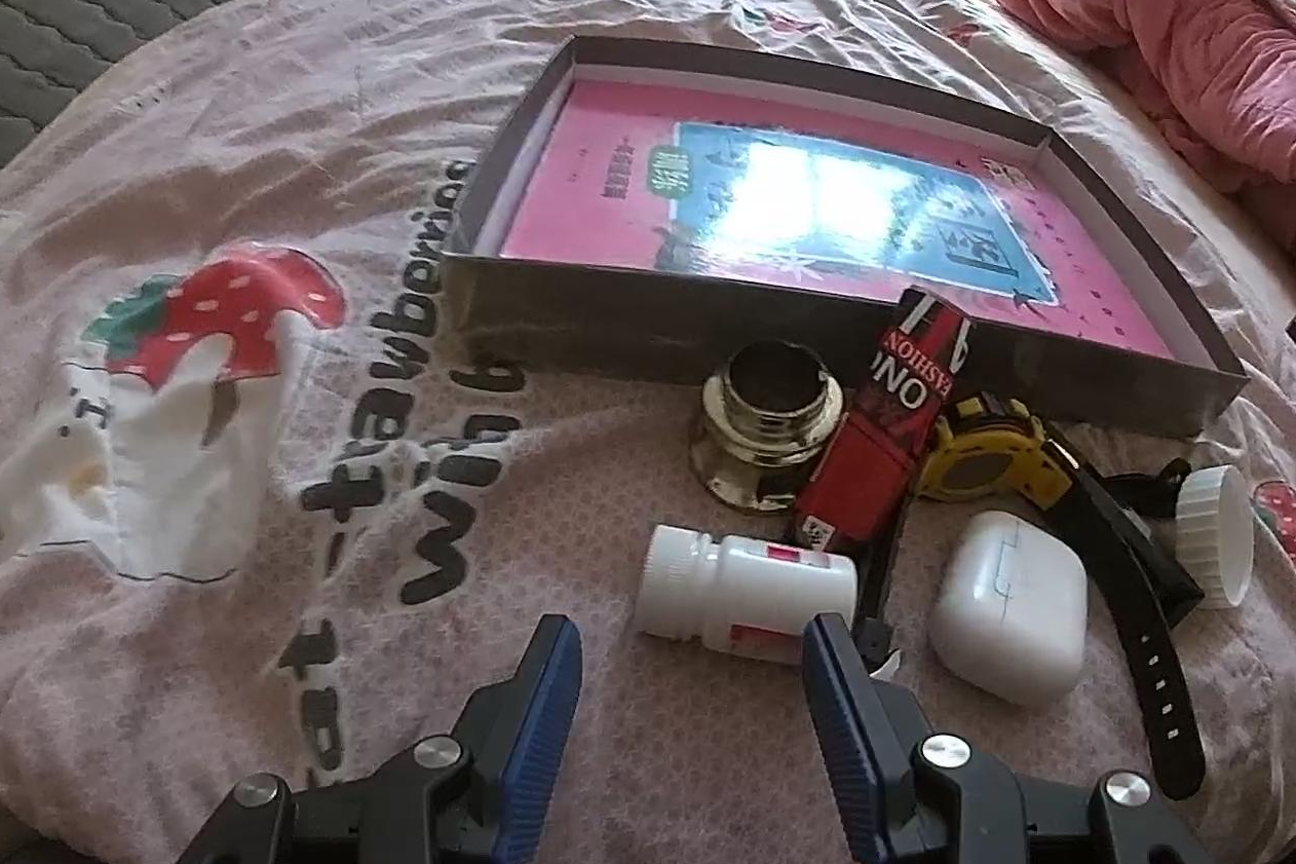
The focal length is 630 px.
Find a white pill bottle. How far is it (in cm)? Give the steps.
Location: (755, 589)
Opposite edges: (735, 656), (758, 539)
Size in pixels = sqrt((758 - 735)^2 + (656 - 539)^2) = 119 px
Actual size: about 2.6 cm
Depth = focal length * actual size / size in pixels = 630 * 2.6 / 119 = 13.8 cm
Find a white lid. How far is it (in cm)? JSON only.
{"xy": [1217, 537], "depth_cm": 15.2}
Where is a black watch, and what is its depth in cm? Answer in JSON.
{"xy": [1145, 604], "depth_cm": 15.1}
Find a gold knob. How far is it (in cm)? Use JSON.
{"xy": [770, 429], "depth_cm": 15.5}
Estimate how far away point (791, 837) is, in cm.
12.3
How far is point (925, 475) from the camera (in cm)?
17.1
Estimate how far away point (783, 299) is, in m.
0.16
